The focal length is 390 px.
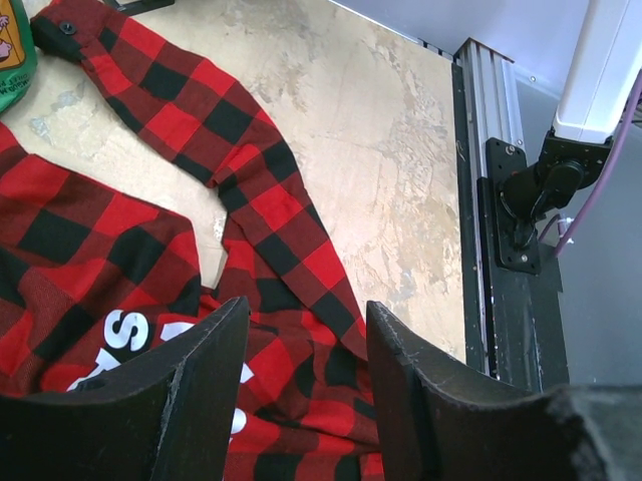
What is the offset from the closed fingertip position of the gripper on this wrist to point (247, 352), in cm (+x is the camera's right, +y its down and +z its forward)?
(-4.8, 5.1, 12.4)

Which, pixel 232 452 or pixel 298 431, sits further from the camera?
pixel 298 431

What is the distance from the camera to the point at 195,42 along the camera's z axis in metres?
0.426

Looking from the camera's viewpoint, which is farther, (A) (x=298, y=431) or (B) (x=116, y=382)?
(A) (x=298, y=431)

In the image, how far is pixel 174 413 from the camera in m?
0.075

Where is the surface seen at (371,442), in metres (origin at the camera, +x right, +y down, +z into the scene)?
(0.034, 0.154, 0.301)

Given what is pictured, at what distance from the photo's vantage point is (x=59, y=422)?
0.044m

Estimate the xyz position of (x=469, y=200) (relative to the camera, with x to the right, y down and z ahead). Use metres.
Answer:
(0.192, -0.058, 0.526)

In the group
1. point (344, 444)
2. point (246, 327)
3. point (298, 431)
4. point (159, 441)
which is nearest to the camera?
point (159, 441)

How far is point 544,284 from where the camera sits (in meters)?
0.511

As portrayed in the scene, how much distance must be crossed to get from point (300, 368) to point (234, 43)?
1.205 feet

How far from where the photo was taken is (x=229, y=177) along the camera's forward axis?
36.1 centimetres

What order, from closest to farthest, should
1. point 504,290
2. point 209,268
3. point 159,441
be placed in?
point 159,441 < point 209,268 < point 504,290

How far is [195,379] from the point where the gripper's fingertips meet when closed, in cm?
6.6

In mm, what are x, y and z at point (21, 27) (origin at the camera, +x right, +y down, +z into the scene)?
(-236, -167, 299)

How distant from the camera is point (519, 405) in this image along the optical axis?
4.0cm

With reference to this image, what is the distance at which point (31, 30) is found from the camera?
332 mm

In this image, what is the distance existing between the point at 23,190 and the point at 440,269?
15.95 inches

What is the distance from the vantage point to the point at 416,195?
484mm

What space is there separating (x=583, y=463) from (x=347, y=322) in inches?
13.24

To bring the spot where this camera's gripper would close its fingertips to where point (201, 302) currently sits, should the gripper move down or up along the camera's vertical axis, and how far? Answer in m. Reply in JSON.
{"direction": "down", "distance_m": 0.023}

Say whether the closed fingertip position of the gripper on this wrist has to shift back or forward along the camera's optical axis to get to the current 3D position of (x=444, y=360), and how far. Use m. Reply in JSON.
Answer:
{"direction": "back", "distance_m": 0.060}

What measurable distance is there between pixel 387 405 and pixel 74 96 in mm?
393

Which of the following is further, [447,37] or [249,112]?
[447,37]

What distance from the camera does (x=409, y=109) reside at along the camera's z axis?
53.3 centimetres

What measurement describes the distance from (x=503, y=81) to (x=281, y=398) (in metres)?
0.610
